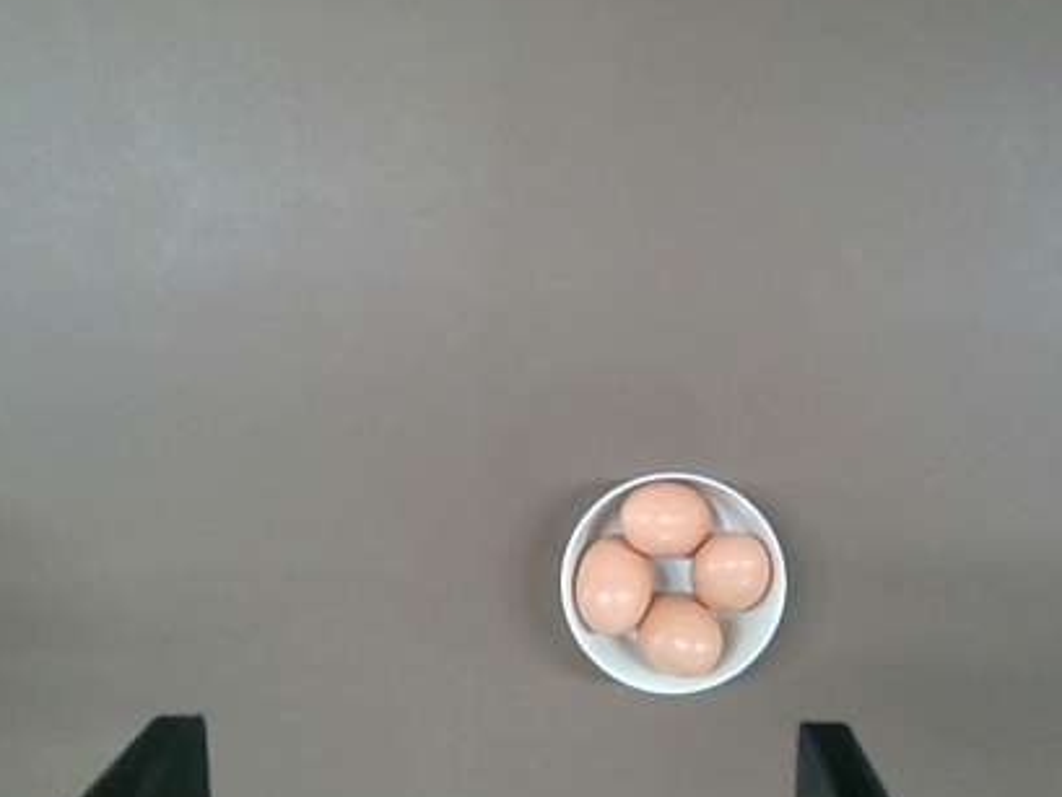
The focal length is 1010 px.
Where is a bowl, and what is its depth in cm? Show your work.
Position in the image: (746, 632)
Edges: (562, 584), (785, 584)
Size in pixels = 785 − 562 = 223 px
Real size ≈ 11.9 cm
Depth = focal length × real size / size in pixels = 1010 × 11.9 / 223 = 53.9 cm
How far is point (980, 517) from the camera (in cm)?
56.8
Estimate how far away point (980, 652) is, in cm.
57.0
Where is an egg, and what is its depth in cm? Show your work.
Position in the image: (679, 632)
Edges: (681, 595), (681, 676)
Size in pixels = 676 − 595 = 81 px
Real size ≈ 4.2 cm
Depth = focal length × real size / size in pixels = 1010 × 4.2 / 81 = 52.4 cm
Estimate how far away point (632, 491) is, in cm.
54.4
